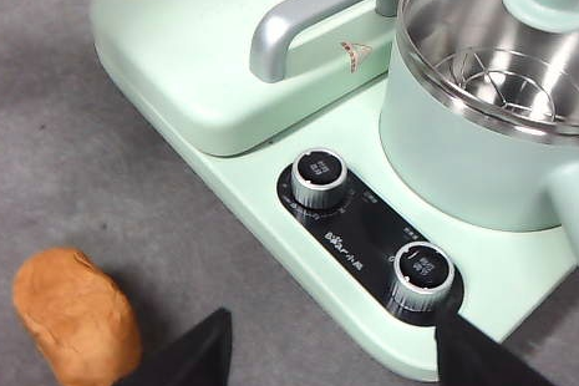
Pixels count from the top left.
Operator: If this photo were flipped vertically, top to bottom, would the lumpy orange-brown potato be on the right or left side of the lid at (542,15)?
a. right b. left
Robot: b.
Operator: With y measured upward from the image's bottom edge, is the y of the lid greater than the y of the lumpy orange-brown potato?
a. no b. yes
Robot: b.
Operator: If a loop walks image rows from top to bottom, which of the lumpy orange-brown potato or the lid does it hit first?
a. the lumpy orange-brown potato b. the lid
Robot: b.
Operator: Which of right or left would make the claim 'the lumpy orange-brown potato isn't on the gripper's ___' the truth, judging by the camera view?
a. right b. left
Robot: a.
